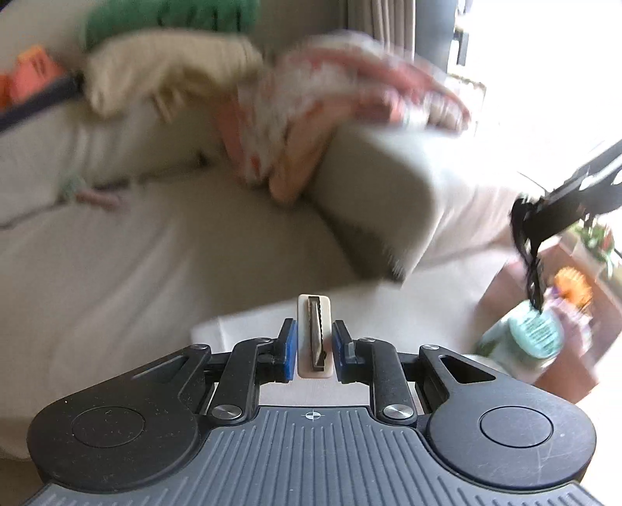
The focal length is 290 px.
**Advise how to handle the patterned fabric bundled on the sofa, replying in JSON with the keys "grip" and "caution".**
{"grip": "pinch a loose fold and lift slowly", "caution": "it is soft and bunched up, so it may unfold or drag nearby items along"}

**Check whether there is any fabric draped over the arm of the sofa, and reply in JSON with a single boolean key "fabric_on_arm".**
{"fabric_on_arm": true}

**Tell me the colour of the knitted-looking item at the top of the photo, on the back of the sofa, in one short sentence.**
It is green.

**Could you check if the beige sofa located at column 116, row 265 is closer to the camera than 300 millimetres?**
no

